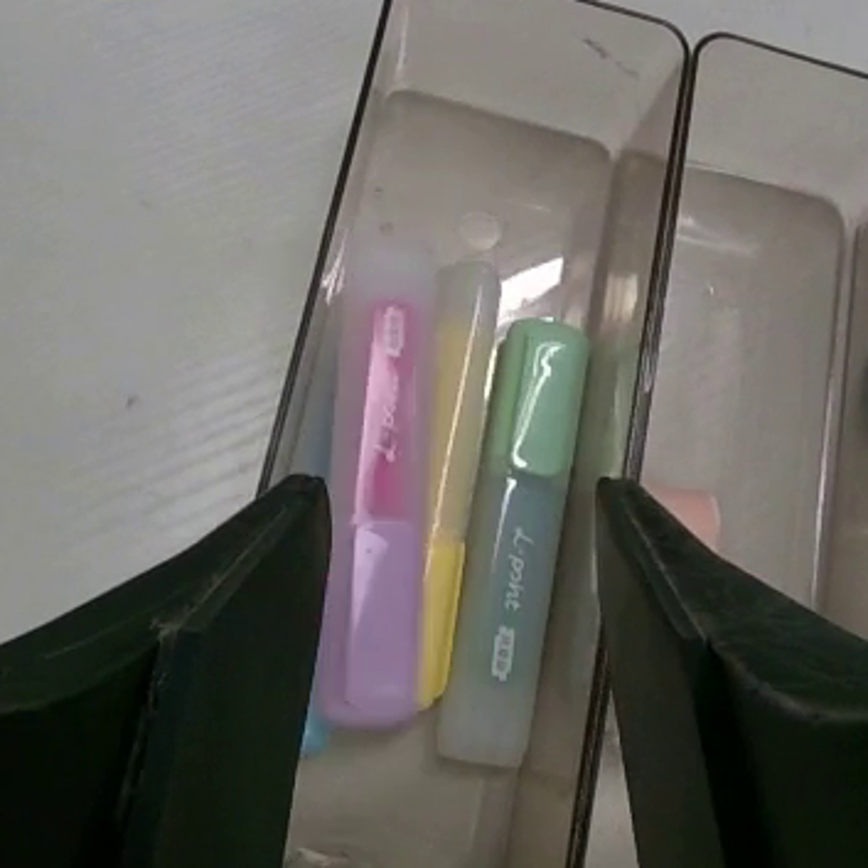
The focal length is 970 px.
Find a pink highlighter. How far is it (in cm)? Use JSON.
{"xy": [370, 657], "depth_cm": 22.1}
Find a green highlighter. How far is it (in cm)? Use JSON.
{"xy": [537, 387], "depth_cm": 25.3}
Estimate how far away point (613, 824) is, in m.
0.25
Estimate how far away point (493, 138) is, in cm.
29.8
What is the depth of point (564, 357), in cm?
25.7
